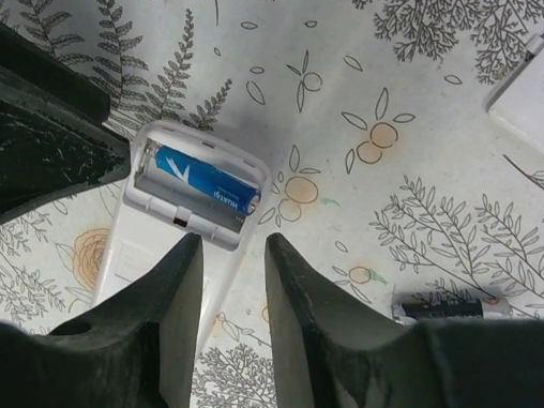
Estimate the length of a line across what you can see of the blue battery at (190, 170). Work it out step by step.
Physical span ≈ 4.5 cm
Edges: (151, 150), (256, 205)
Span in pixels = √((256 − 151)² + (205 − 150)²) = 119 px
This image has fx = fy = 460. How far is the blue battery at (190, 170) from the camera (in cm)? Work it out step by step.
Depth = focal length × physical span / span in pixels = 460 × 4.5 / 119 = 17.4 cm
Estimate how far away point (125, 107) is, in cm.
18.4
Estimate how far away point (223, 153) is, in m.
0.166
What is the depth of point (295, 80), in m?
0.164
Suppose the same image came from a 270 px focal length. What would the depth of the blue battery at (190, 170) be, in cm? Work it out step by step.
Depth = focal length × physical span / span in pixels = 270 × 4.5 / 119 = 10.2 cm
